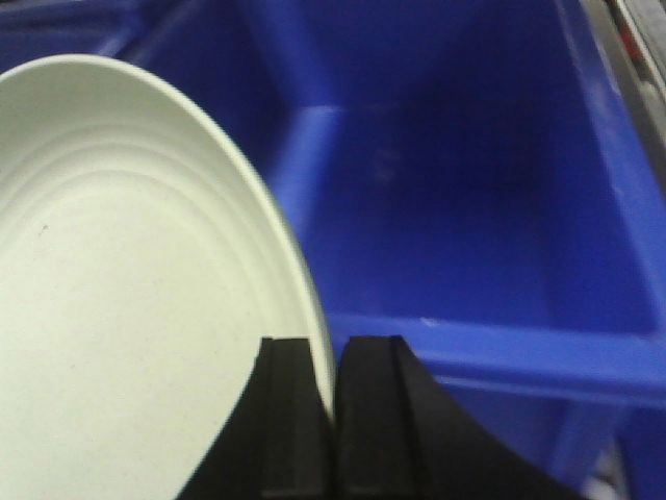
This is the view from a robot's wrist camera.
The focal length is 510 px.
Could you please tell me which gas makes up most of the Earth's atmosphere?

Nitrogen makes up most of the Earth's atmosphere.

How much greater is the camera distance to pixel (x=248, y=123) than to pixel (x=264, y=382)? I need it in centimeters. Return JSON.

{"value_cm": 50.5}

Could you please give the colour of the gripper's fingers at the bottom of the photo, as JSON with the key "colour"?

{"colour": "black"}

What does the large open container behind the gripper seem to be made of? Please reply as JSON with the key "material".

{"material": "plastic"}

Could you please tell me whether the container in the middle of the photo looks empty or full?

The container looks empty.

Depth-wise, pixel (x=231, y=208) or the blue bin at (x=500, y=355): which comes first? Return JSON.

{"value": "pixel (x=231, y=208)"}

